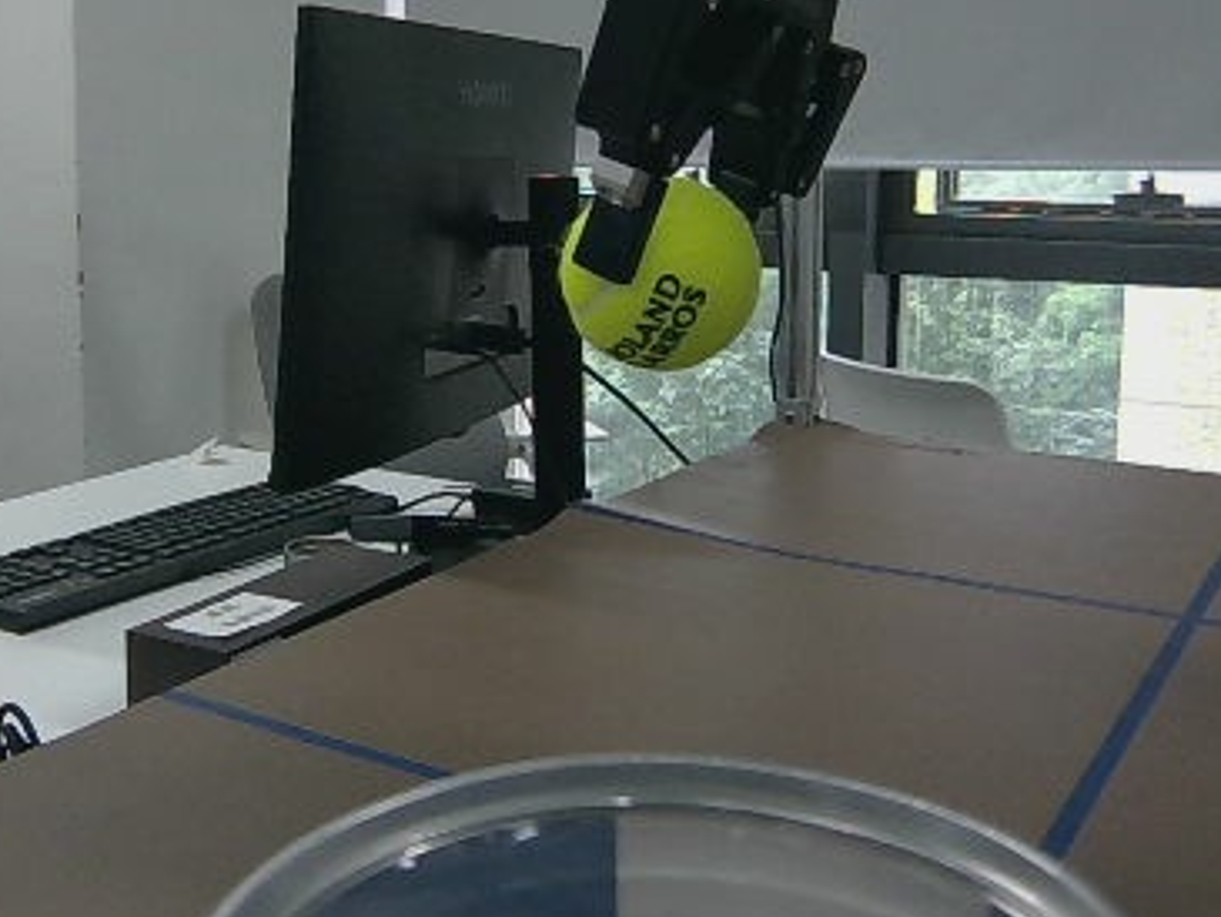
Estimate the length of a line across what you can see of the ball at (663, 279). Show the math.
Actual size: about 6.4 cm
Edges: (570, 314), (755, 245)
Size in the image = sqrt((755 - 570)^2 + (314 - 245)^2) = 197 px
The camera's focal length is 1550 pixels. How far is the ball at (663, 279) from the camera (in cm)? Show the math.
Depth = focal length * actual size / size in the image = 1550 * 6.4 / 197 = 50.4 cm
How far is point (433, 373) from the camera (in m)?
1.17
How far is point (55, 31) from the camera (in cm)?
223.8
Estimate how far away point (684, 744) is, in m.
0.69
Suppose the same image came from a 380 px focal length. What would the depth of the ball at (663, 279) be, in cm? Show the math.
Depth = focal length * actual size / size in the image = 380 * 6.4 / 197 = 12.3 cm
